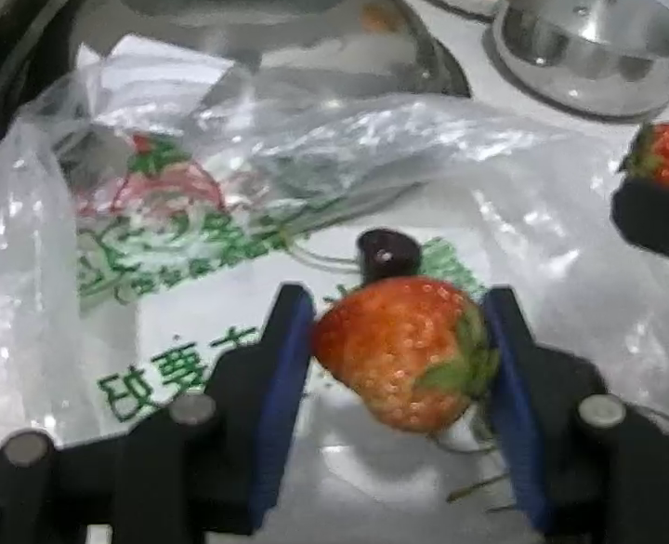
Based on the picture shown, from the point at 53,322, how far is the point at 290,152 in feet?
0.41

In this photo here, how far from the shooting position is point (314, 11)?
0.31 m

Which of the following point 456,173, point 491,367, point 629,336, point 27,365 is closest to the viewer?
point 491,367

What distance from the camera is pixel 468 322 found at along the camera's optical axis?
0.10 m

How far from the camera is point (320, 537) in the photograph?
0.18m

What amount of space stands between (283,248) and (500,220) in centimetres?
10.2

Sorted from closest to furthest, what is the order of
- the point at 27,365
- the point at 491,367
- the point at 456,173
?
the point at 491,367 < the point at 27,365 < the point at 456,173

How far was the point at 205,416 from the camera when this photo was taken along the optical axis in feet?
0.27

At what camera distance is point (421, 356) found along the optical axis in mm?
100

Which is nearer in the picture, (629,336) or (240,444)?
(240,444)

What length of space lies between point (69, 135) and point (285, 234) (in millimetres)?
109

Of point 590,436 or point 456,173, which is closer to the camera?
point 590,436

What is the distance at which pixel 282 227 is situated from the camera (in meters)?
0.26

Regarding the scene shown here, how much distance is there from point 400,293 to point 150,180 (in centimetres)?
16.0

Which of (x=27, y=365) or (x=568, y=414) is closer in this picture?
(x=568, y=414)

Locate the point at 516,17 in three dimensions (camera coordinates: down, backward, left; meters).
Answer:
(-0.173, -0.348, -0.124)

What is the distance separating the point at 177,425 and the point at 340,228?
203 millimetres

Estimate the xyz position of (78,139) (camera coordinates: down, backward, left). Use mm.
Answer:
(-50, -215, 108)

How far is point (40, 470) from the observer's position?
0.07 metres

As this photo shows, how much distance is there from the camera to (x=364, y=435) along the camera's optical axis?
0.20 m

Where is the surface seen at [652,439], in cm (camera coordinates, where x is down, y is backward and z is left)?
(2.6, -6.9, -4.3)

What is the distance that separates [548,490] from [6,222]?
6.52 inches

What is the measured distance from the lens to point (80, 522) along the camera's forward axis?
0.240 feet
